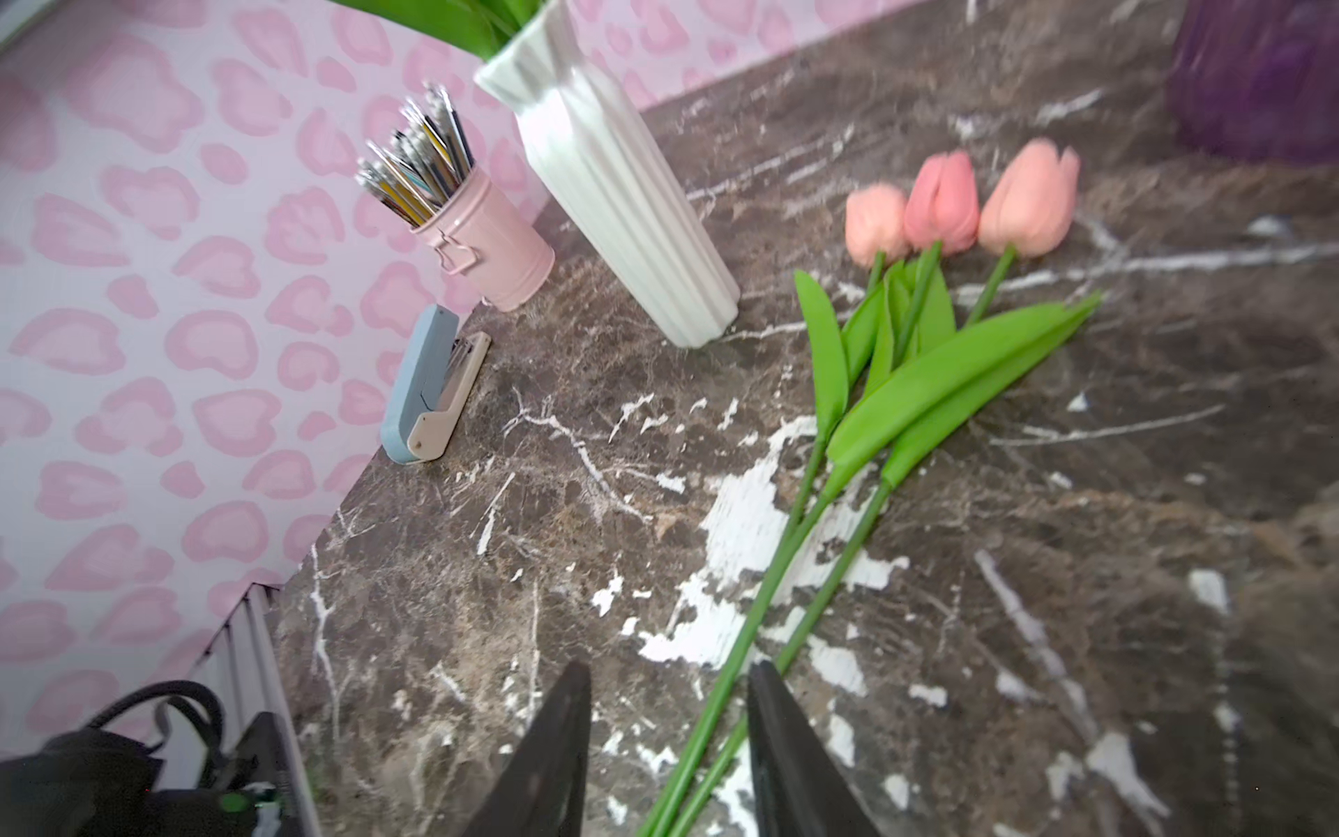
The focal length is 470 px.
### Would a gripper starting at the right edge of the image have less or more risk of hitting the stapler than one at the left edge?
less

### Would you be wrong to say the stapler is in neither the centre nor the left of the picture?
yes

